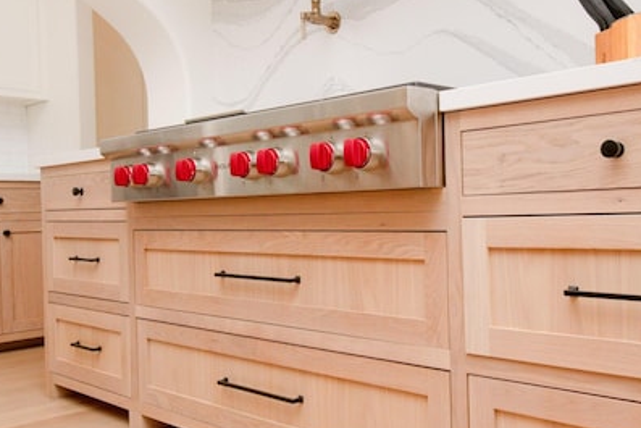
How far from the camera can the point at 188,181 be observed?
1.67 metres

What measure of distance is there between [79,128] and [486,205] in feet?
9.77

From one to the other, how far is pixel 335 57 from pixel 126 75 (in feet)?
8.89

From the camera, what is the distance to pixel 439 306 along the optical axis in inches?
48.4

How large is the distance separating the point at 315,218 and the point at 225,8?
1.28 metres

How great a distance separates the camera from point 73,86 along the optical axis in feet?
12.1

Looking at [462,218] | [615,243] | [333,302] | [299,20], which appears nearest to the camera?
[615,243]

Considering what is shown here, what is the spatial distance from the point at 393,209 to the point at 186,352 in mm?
808

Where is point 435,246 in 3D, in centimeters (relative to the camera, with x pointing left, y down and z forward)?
(-21, 6, 123)

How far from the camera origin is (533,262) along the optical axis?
111cm

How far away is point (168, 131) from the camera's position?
5.66 feet

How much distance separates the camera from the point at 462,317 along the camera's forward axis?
119 cm

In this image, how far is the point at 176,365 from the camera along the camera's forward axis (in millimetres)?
1851

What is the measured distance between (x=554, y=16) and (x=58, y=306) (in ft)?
5.94

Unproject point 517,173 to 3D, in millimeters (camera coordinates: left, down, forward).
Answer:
(-326, -67, 1117)

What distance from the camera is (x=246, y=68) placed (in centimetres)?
237

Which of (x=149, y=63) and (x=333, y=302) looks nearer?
(x=333, y=302)

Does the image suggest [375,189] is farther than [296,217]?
No

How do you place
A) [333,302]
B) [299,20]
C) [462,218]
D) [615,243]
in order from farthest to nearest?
[299,20] > [333,302] > [462,218] > [615,243]

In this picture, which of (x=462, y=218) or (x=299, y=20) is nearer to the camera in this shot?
(x=462, y=218)

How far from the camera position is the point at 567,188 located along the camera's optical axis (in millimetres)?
1056

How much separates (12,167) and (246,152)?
2.94 m

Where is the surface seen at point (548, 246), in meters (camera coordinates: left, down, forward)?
(-0.37, 0.05, 1.08)
